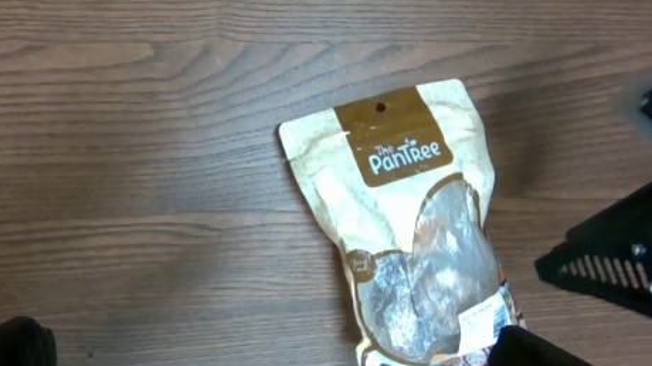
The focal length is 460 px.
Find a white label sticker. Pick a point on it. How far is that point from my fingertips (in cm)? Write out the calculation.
Where the fingertips would meet: pixel (264, 346), depth ~ 9.5 cm
White label sticker: pixel (485, 318), depth ~ 29.8 cm
Forward = object depth - fingertip depth = 29.8 - 9.5 = 20.3 cm
Right of the fingertips ~ 14.2 cm
Down from the fingertips ~ 5.4 cm
Straight-line distance = sqrt(forward**2 + right**2 + down**2) = sqrt(20.3**2 + 14.2**2 + 5.4**2) = 25.4 cm
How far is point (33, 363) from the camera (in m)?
0.092
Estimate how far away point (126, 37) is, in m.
0.324
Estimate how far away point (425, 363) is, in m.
0.306
